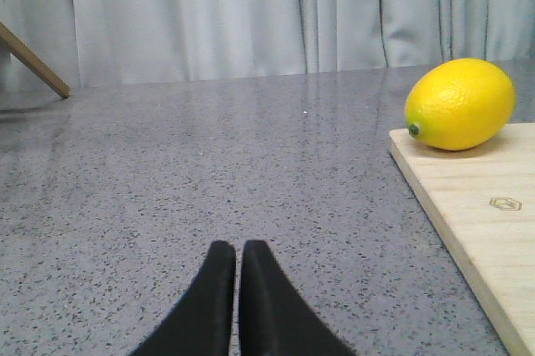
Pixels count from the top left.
**Work out how far the lemon at pixel x=458, y=103 is from the camera's viewpoint.
Options: 32.3 cm | 17.8 cm**
32.3 cm

**In image terms, is the small hexagon stamp at pixel x=503, y=204 left of the end effector?
Options: No | Yes**
No

**How far left or right of the fingertips is the wooden board at pixel x=488, y=246?
Options: 13.2 cm to the right | 13.2 cm to the left**
13.2 cm to the right

**Approach-axis distance from fingertips to the small hexagon stamp at pixel x=503, y=204, please.
Options: 6.9 cm | 31.3 cm | 14.7 cm**
14.7 cm

**is the gripper right of the lemon at pixel x=458, y=103
Options: Yes | No**
No

**Compute the distance along the gripper's forward axis from the finger tips to the wooden board at pixel x=488, y=246.
Options: 2.7 cm | 10.8 cm | 21.6 cm | 5.4 cm**
10.8 cm

